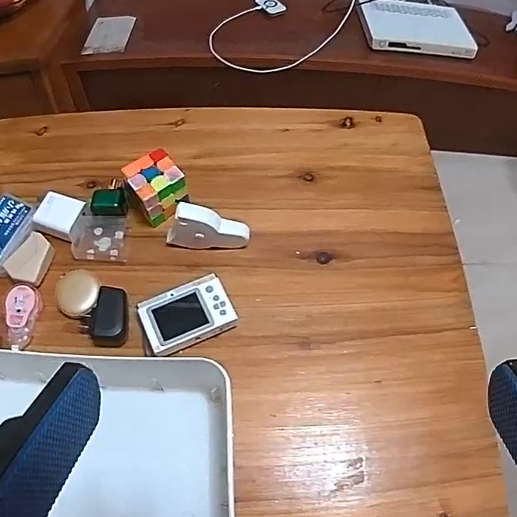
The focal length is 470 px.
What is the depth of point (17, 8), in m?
0.994
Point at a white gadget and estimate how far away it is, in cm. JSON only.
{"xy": [194, 312], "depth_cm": 43.7}
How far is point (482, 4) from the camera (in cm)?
138.6
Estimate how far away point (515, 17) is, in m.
1.364
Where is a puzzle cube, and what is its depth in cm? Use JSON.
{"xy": [156, 182], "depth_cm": 47.8}
